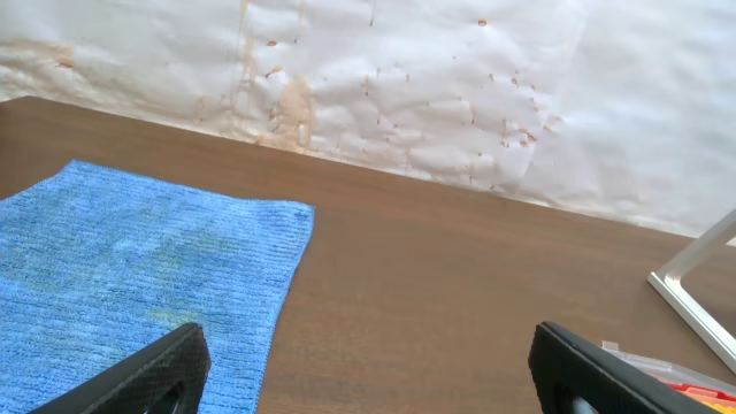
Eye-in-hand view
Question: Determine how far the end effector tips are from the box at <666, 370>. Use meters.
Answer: 0.40 m

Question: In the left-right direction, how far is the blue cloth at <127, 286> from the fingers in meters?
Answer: 0.20 m to the left

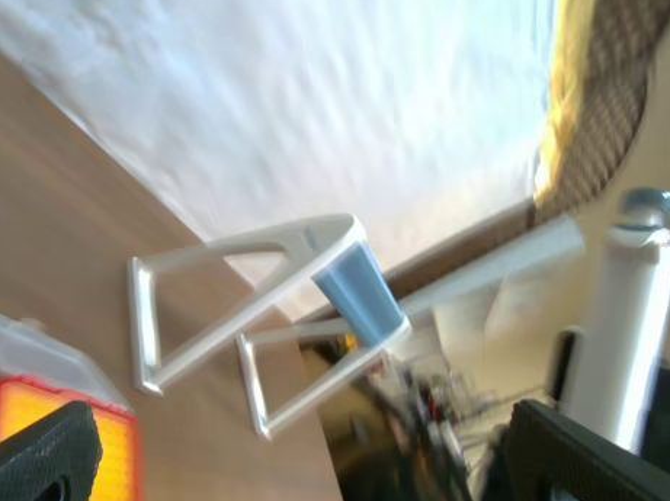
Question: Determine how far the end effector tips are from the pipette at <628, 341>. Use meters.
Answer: 0.23 m

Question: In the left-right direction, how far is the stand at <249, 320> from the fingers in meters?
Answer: 0.06 m to the left

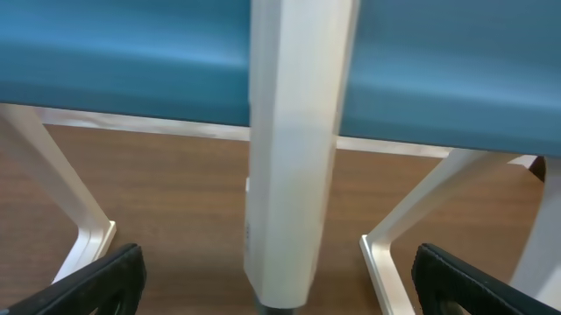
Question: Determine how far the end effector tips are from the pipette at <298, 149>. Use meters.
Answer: 0.04 m

